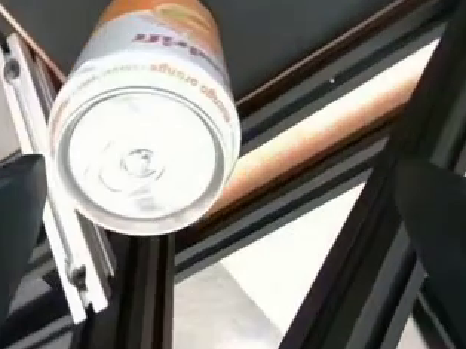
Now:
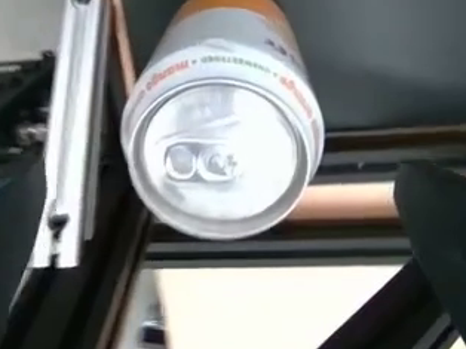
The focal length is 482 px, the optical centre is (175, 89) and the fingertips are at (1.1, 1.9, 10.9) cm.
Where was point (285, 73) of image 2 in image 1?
[155, 60]
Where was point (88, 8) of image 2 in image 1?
[22, 78]
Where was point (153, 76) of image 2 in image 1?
[52, 121]
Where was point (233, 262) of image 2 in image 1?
[257, 233]
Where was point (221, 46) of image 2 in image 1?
[91, 67]
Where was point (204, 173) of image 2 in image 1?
[135, 178]
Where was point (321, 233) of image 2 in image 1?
[325, 165]
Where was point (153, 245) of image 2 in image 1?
[178, 257]
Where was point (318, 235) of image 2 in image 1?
[323, 168]
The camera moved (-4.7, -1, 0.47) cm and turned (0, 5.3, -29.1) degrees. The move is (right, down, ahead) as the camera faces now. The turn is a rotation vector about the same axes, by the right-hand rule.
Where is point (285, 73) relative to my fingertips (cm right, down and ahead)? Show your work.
Same point in image 1: (155, 60)
Lens distortion: small
With the camera's turn undone = (155, 60) rotated by (0, -5.3, 29.1) degrees = (129, 43)
Parallax in x = 129 - 285 = -156 px
Pixels from centre = 129 - 175 = -46 px
Depth = (focal length × move right - pixels from centre × move ahead) / parallax = (482 × (-4.7) - (-46) × 0.47) / (-156) = (-2265.4 - (-21.62)) / (-156) = -2243.78 / (-156) = 14.4 cm
Right of the camera = (x - centre x) × depth / focal length = (285 - 175) × 14.4 / 482 = 3.3 cm
Down from the camera = (y - centre y) × depth / focal length = (73 - 89) × 14.4 / 482 = -0.5 cm
Offset = (right, down, depth) - fingertips = (3.3, -0.5, 14.4) - (1.1, 1.9, 10.9) = (2.2, -2.4, 3.5) cm
Between the fingers? no
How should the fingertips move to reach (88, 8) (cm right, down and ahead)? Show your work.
Same point in image 1: (22, 78)
Lens distortion: small
With the camera's turn undone = (22, 78) rotated by (0, -5.3, 29.1) degrees = (-1, -9)
Parallax in x = -1 - 88 = -89 px
Pixels from centre = -1 - 175 = -176 px
Depth = (focal length × move right - pixels from centre × move ahead) / parallax = (482 × (-4.7) - (-176) × 0.47) / (-89) = (-2265.4 - (-82.72)) / (-89) = -2182.68 / (-89) = 24.5 cm
Right of the camera = (x - centre x) × depth / focal length = (88 - 175) × 24.5 / 482 = -4.4 cm
Down from the camera = (y - centre y) × depth / focal length = (8 - 89) × 24.5 / 482 = -4.1 cm
Offset = (right, down, depth) - fingertips = (-4.4, -4.1, 24.5) - (1.1, 1.9, 10.9) = (-5.5, -6.0, 13.6) cm
Between the fingers? no
